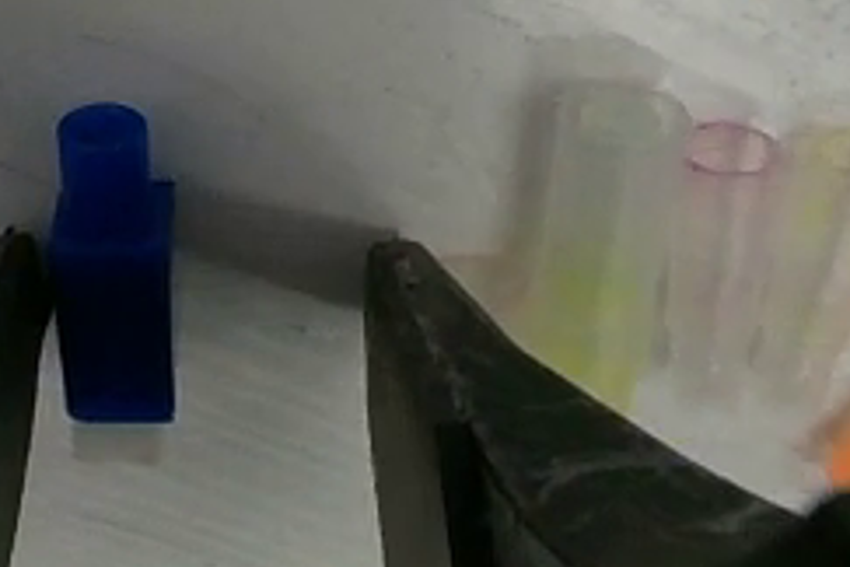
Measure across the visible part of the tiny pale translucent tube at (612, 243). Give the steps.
Actual span ≈ 1.5 cm
Opposite edges: (529, 231), (664, 251)
Span in the image = √((664 - 529)² + (251 - 231)²) = 136 px
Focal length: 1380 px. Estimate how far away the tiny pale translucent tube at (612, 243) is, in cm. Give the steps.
Depth = focal length × actual span / span in the image = 1380 × 1.5 / 136 = 15.2 cm
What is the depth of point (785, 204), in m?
0.146
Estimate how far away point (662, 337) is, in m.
0.155
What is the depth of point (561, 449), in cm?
8.8
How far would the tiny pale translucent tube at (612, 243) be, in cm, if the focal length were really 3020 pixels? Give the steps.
Depth = focal length × actual span / span in the image = 3020 × 1.5 / 136 = 33.3 cm
